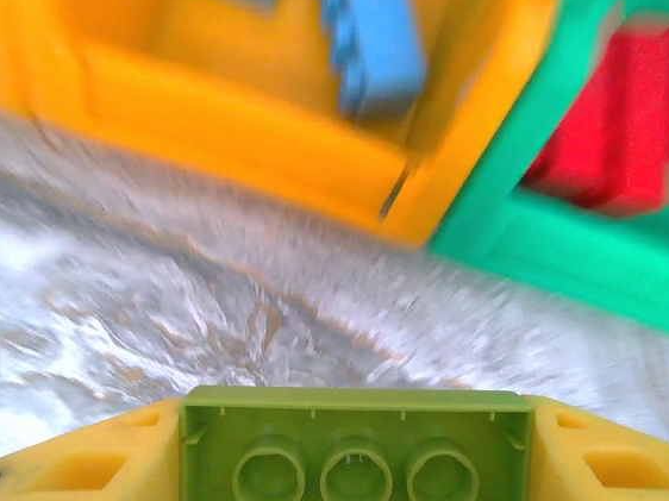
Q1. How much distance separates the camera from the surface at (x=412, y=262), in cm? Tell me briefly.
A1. Looks like 17.4 cm.

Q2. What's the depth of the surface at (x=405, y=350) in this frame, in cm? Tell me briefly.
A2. About 17.0 cm.

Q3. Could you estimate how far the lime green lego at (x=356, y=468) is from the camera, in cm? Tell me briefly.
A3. Somewhere near 8.1 cm.

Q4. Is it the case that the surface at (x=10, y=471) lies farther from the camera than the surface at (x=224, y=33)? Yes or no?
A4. No

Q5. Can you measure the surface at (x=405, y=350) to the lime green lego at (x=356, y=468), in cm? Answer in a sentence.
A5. My estimate is 9.2 cm.

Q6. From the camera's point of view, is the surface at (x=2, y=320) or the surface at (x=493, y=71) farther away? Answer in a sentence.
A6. The surface at (x=2, y=320) is more distant.

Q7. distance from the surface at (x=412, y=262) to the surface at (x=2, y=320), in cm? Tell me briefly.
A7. 14.2 cm or so.

